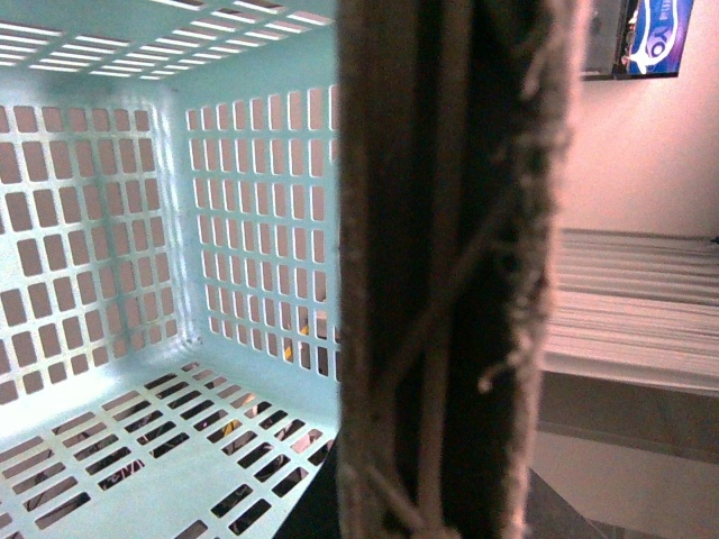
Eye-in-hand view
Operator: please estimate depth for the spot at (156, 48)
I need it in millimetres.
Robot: 224 millimetres or so.
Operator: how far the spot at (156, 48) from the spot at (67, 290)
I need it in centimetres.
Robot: About 15.8 centimetres.
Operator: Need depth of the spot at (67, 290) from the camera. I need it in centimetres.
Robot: The depth is 28.0 centimetres.
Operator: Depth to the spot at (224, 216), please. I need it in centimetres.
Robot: It's 31.5 centimetres away.
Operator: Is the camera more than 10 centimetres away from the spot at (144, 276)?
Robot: yes
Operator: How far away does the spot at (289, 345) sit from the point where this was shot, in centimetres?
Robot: Its depth is about 33.6 centimetres.
